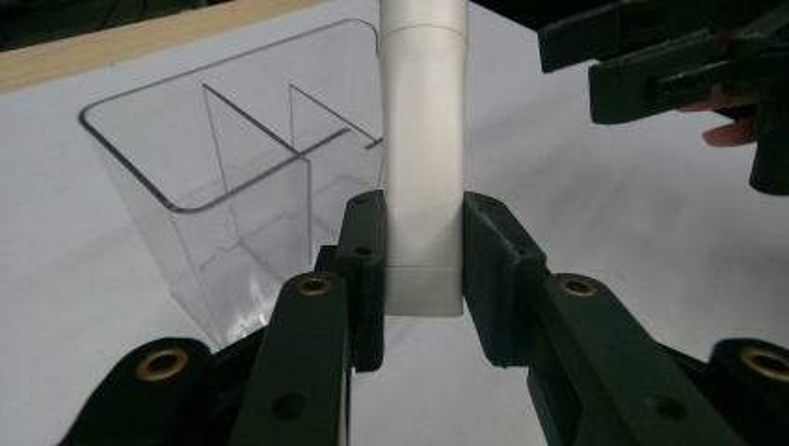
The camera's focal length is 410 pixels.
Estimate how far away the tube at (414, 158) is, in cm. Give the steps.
True size ≈ 1.7 cm
Edge pixels: (386, 158), (462, 158)
Apparent size = 462 − 386 = 76 px
Distance from the camera = focal length × true size ÷ apparent size = 410 × 1.7 ÷ 76 = 9.2 cm
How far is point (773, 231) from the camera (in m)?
0.301
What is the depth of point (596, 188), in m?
0.301
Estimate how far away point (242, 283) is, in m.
0.144
